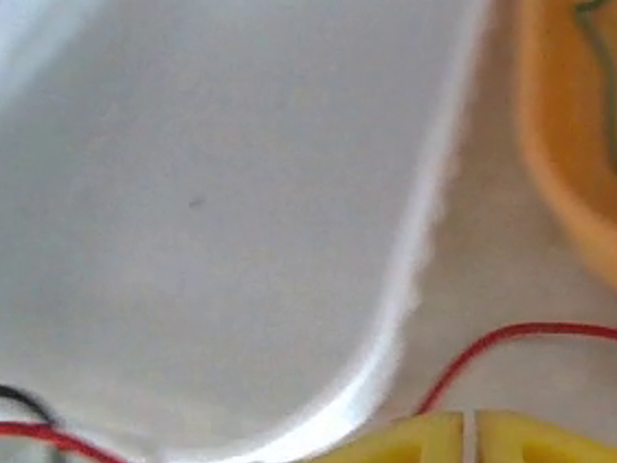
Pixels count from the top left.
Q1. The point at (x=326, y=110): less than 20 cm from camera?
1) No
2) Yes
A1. 1)

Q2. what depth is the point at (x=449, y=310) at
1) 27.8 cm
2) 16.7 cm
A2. 1)

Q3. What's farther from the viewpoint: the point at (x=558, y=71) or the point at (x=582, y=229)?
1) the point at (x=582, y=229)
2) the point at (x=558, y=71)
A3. 2)

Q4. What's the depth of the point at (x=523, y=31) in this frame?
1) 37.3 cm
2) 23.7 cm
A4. 2)

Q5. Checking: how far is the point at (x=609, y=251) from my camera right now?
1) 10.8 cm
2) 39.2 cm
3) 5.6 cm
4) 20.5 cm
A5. 4)

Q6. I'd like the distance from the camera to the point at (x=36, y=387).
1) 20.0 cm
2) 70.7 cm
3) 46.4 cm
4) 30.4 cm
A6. 4)

